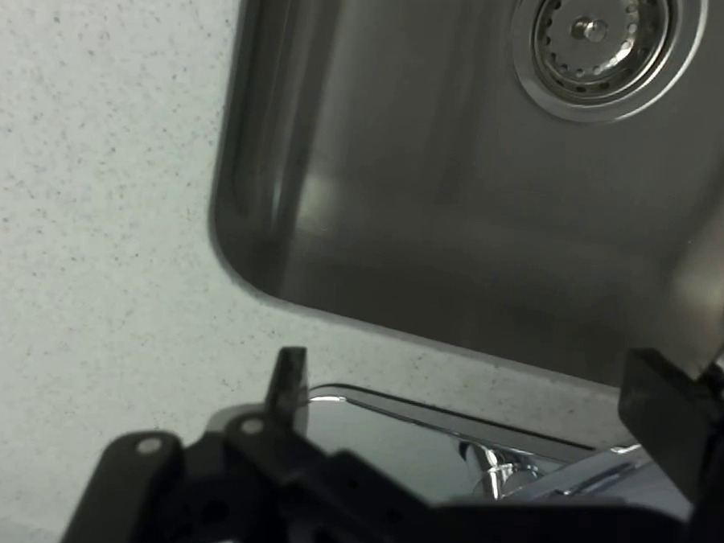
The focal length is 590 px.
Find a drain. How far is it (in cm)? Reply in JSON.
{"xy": [602, 51], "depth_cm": 38.5}
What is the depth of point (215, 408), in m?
0.332
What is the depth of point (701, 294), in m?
0.425
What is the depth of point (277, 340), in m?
0.308
